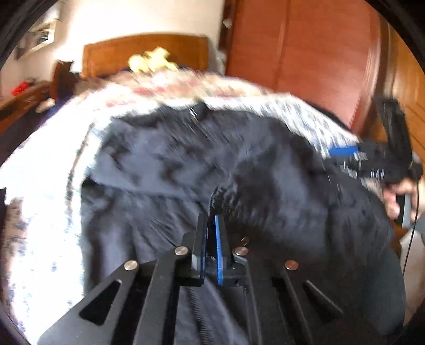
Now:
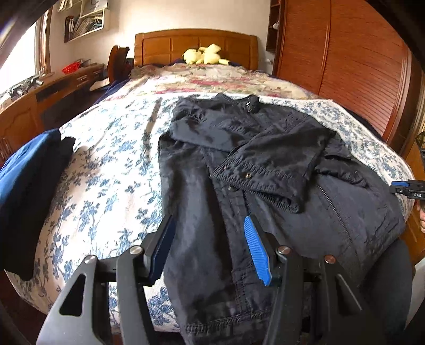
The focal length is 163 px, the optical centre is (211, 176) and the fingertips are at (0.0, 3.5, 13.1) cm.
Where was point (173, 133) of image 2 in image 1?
[95, 174]
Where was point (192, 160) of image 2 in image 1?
[116, 216]
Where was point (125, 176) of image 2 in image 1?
[49, 245]
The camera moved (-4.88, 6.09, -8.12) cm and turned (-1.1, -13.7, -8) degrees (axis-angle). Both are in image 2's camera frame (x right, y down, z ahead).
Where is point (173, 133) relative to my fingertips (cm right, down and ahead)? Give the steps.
In image 1: (95, 174)
Lens distortion: too large to triangulate
Depth ≈ 32.9 cm
Right of the camera ≈ -7.9 cm
Down from the camera ≈ -9.0 cm
Offset = (right, down, depth) - fingertips = (-7.9, -9.0, 32.9) - (0.0, 3.5, 13.1) = (-7.9, -12.5, 19.8) cm
Would the fingertips close on that exact spot? no
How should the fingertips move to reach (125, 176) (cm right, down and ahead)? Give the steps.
In image 1: (49, 245)
Lens distortion: too large to triangulate
Depth ≈ 25.4 cm
Right of the camera ≈ -14.8 cm
Down from the camera ≈ 0.1 cm
Offset = (right, down, depth) - fingertips = (-14.8, 0.1, 25.4) - (0.0, 3.5, 13.1) = (-14.8, -3.4, 12.3) cm
Would the fingertips close on that exact spot? no
